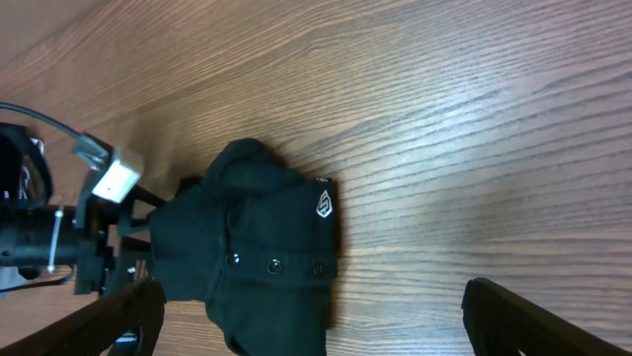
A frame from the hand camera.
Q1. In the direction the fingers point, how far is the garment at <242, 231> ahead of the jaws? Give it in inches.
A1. ~6.4 in.

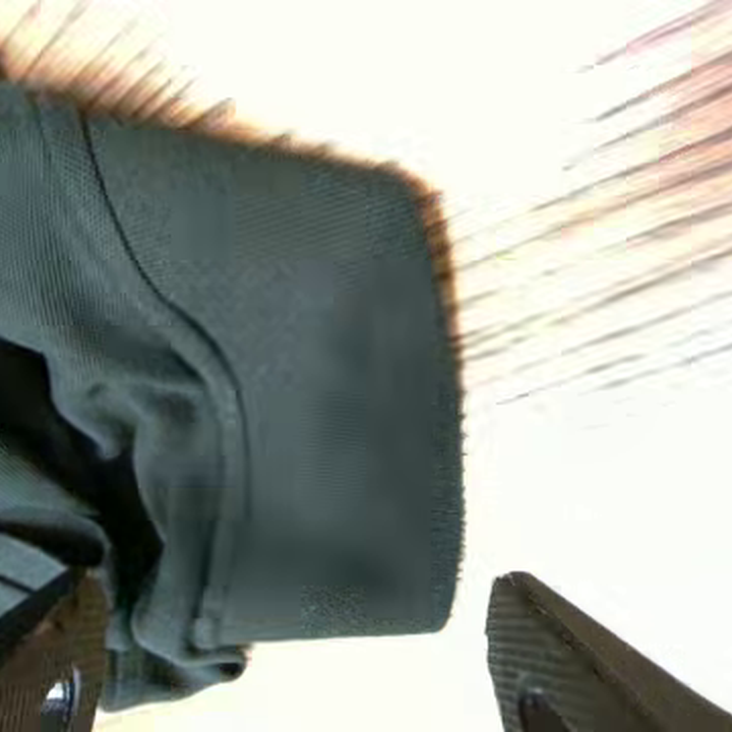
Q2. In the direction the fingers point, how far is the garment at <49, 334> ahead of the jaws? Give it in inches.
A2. ~2.5 in.

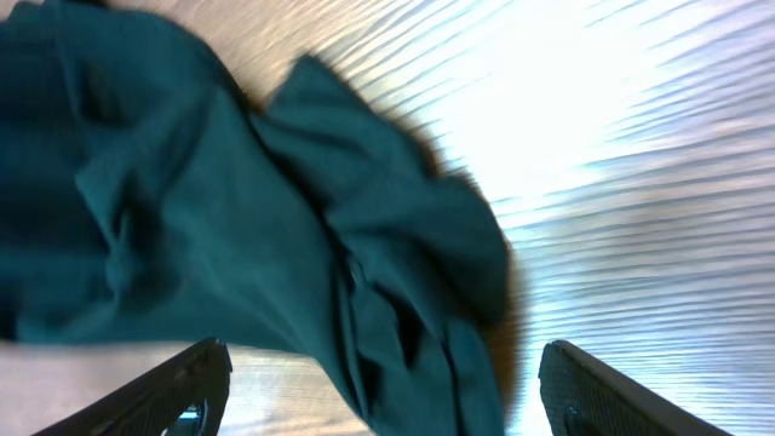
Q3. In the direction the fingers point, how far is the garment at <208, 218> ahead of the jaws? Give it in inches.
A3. ~7.8 in.

